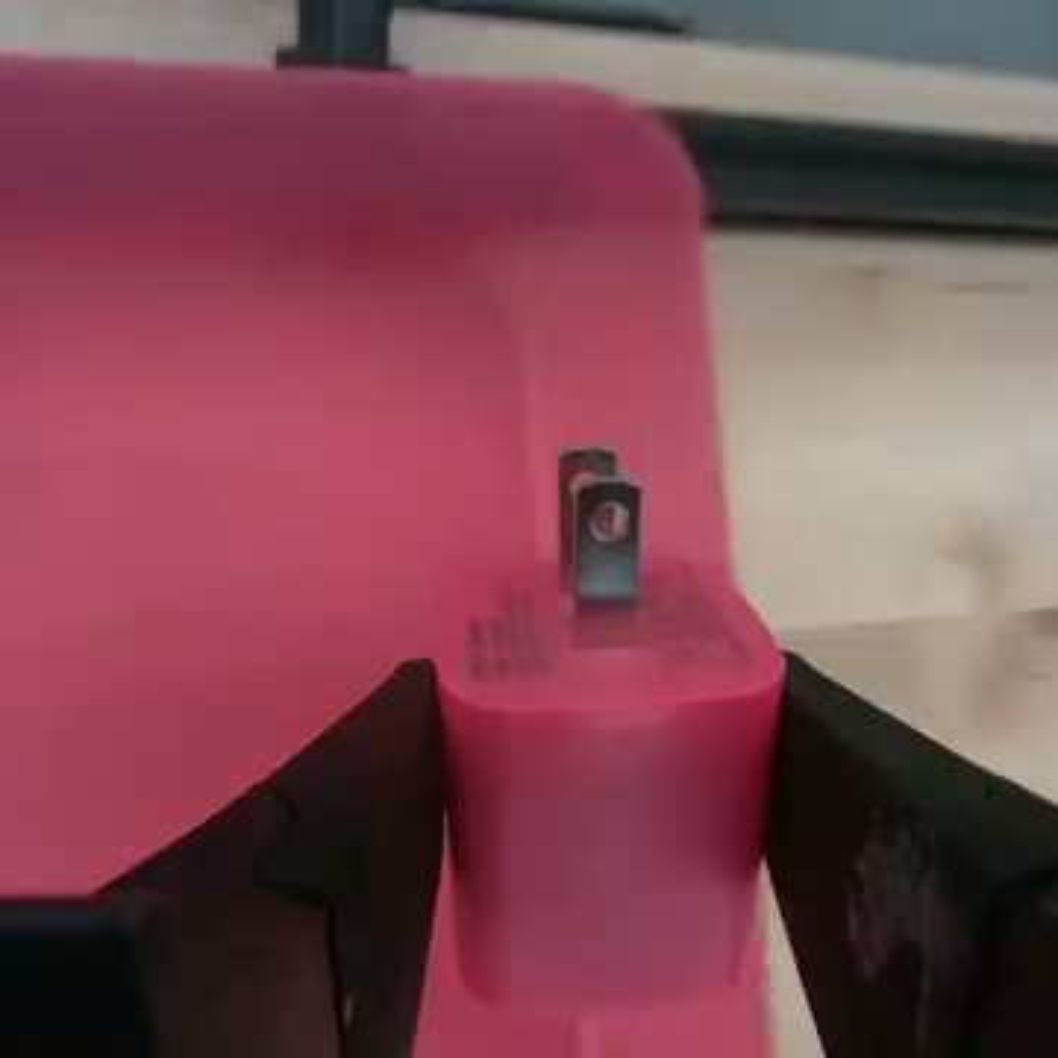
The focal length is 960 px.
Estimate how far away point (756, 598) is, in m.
0.217
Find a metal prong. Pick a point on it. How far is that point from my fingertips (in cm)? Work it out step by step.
Where the fingertips would meet: at (605, 704), depth ≈ 11.0 cm
Metal prong: at (606, 512), depth ≈ 10.0 cm
Ahead = object depth - fingertip depth = 10.0 - 11.0 = -1.0 cm
Right of the fingertips ≈ -0.1 cm
Down from the fingertips ≈ -2.2 cm
Total distance = √(ahead² + right² + down²) = √((-1.0)² + (-0.1)² + (-2.2)²) = 2.4 cm
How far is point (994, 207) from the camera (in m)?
0.233
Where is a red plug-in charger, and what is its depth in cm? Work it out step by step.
Position in the image: (612, 671)
Edge pixels: (448, 742), (774, 716)
Apparent span = √((774 - 448)² + (742 - 716)²) = 327 px
Actual span ≈ 3.0 cm
Depth = focal length × actual span / apparent span = 960 × 3.0 / 327 = 8.8 cm
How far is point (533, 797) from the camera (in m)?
0.087
